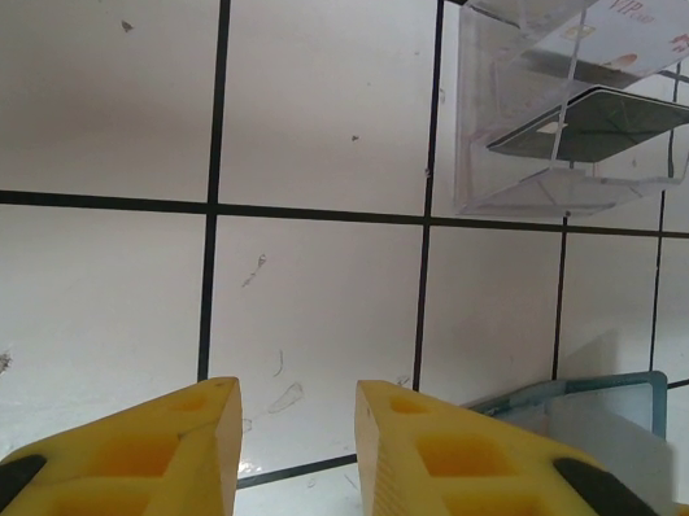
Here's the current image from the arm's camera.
On which side, left or right, of the fingers is the dark card seen at 605,126?
a) right
b) left
a

what's the in-plane offset to the white card seen at 637,26 from the tool tip's line
a) left by 139 millimeters and down by 50 millimeters
b) right by 139 millimeters and down by 50 millimeters
c) left by 139 millimeters and up by 50 millimeters
d) right by 139 millimeters and up by 50 millimeters
d

How far ahead of your fingertips is the white card seen at 637,26, counting only the way the gripper faces?
a) 152 millimeters
b) 259 millimeters
a

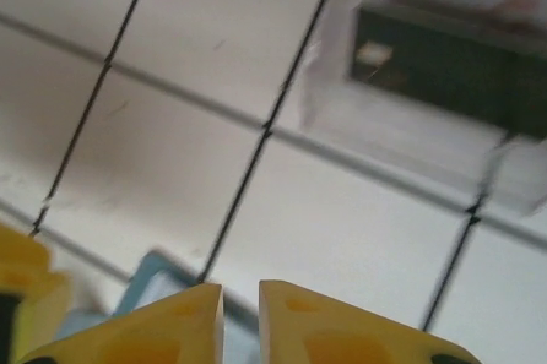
On which side, left or right, of the fingers is the dark credit card?
a) right
b) left
a

How far ahead of your fingertips is the dark credit card, counting only the way the gripper faces?
a) 104 millimeters
b) 166 millimeters
c) 268 millimeters
a

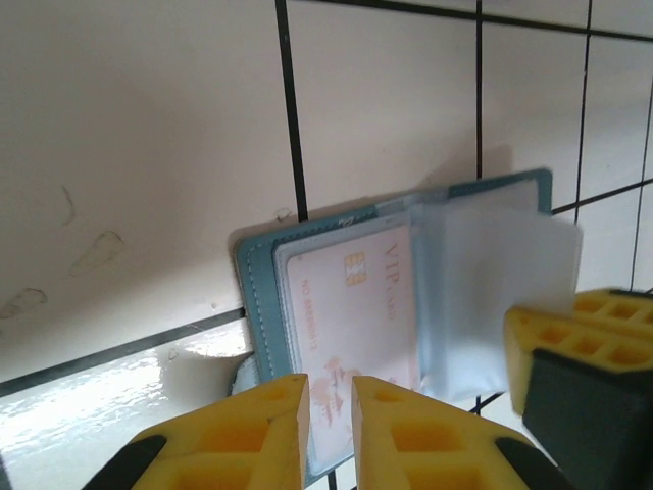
On which side, left or right, of the fingers is the teal card holder seen at 260,296?
a) right
b) left
b

How far ahead of your fingertips is the teal card holder seen at 260,296, counting only the way the gripper faces?
a) 44 millimeters
b) 23 millimeters
a

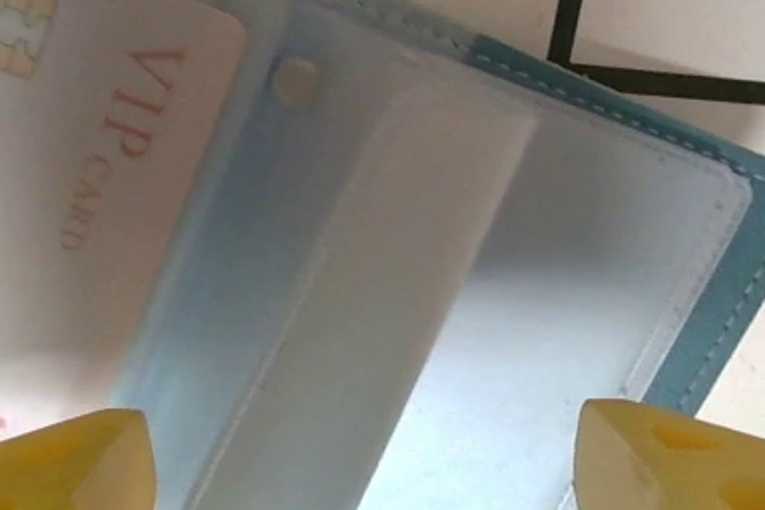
On which side, left or right, of the fingers is the card holder seen at 586,252?
a) left
b) right
b

How far ahead of your fingertips is the card holder seen at 586,252, counting only the way the gripper faces?
a) 24 millimeters
b) 16 millimeters
c) 36 millimeters
c

